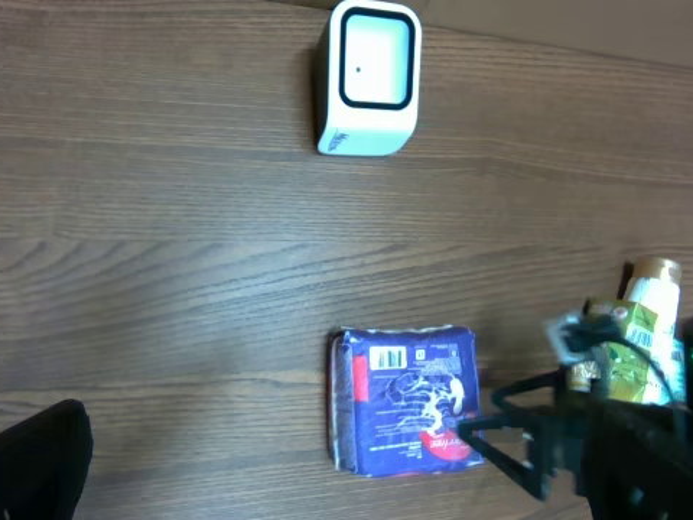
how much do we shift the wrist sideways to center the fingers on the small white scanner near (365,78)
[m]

right: 0.033

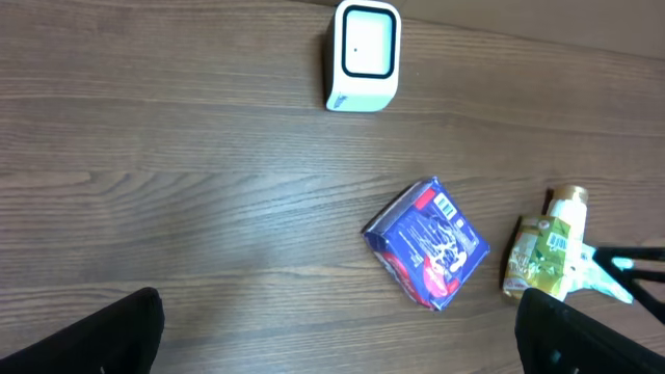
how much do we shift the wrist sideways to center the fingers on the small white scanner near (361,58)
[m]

right: 0.033

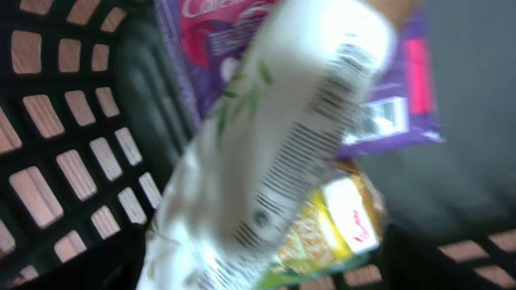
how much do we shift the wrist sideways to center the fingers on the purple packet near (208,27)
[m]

left: 0.024

